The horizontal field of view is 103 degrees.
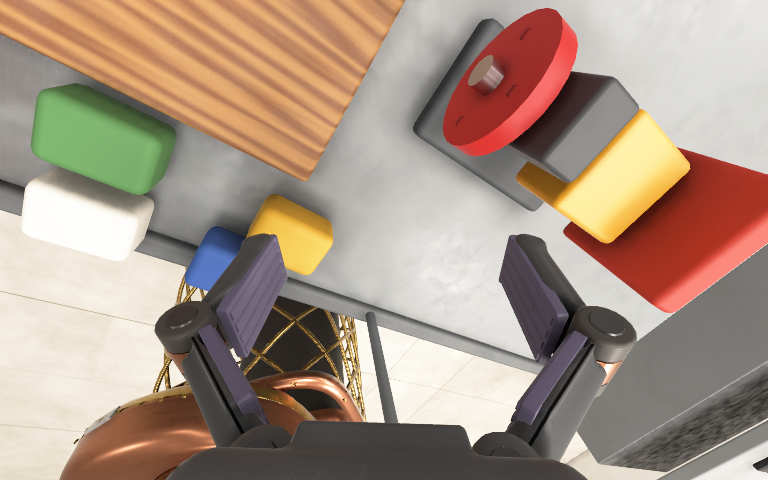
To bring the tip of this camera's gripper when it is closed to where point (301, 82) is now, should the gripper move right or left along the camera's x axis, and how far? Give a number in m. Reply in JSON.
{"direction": "left", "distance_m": 0.075}

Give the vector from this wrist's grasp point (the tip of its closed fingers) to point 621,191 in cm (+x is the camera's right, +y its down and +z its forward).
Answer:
(17.1, -4.3, 9.0)

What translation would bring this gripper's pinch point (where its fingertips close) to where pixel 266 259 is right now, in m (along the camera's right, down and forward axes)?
(-0.049, 0.000, -0.016)

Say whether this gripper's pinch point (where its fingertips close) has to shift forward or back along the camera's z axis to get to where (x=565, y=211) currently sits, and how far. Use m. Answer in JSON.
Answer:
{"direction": "forward", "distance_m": 0.092}

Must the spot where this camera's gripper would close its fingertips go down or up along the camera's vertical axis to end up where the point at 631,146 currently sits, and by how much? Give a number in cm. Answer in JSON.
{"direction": "up", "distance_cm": 7.0}

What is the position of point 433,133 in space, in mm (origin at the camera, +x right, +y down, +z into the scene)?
(51, -109, 315)

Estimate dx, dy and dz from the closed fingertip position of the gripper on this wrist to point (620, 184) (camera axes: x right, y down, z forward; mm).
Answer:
(168, -47, 87)

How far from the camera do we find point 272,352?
83.6 centimetres

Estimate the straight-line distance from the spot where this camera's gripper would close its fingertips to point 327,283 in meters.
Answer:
0.301

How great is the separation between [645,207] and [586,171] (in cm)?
7.1

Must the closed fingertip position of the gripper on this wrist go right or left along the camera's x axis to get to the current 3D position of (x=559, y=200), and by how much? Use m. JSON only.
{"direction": "right", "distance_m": 0.124}

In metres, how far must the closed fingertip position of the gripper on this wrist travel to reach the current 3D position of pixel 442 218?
0.274

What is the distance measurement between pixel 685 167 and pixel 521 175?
0.110 metres

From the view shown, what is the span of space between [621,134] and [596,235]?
8.2cm

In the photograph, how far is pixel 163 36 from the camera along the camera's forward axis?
9.28 inches

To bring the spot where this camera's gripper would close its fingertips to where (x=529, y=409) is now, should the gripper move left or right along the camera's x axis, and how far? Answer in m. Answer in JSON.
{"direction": "right", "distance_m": 0.029}

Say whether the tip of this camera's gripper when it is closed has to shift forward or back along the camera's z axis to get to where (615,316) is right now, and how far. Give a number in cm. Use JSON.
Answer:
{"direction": "back", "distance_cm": 4.9}

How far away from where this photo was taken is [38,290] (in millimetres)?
1276

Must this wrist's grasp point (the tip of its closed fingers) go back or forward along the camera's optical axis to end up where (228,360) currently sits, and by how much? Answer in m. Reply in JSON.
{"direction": "back", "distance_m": 0.056}

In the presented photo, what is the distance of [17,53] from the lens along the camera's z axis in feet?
0.789
